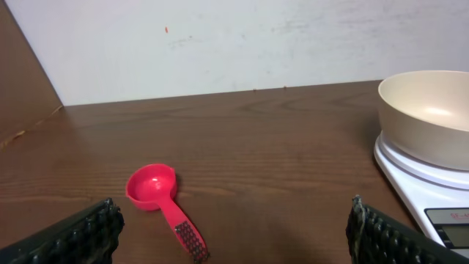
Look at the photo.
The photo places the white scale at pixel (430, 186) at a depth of 26.7 centimeters.
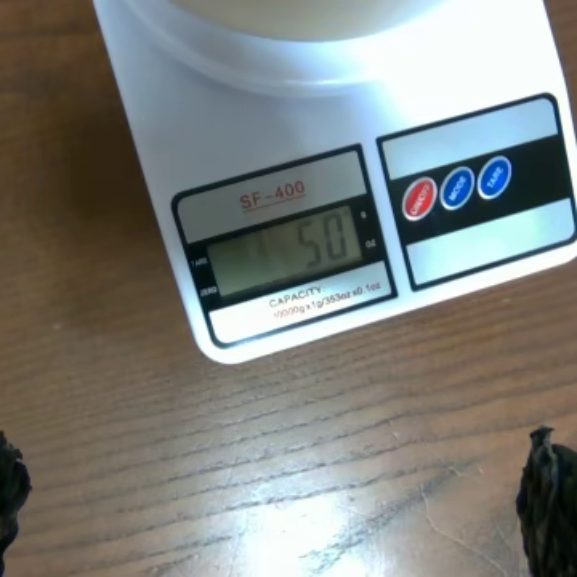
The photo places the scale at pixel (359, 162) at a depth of 17.7 centimeters.
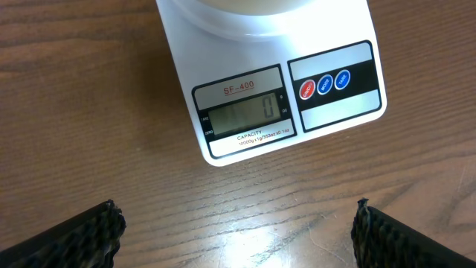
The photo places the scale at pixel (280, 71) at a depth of 17.9 centimeters.
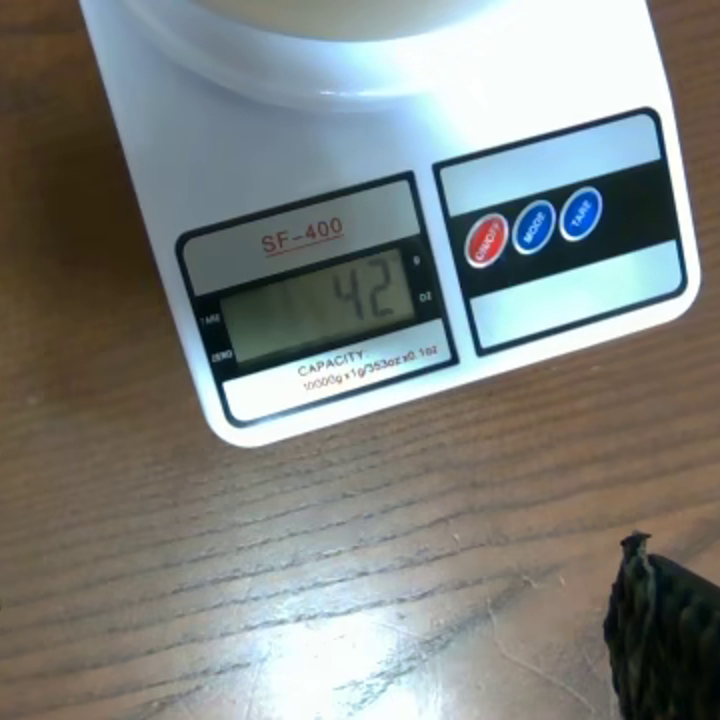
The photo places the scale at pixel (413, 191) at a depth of 17.6 centimeters.
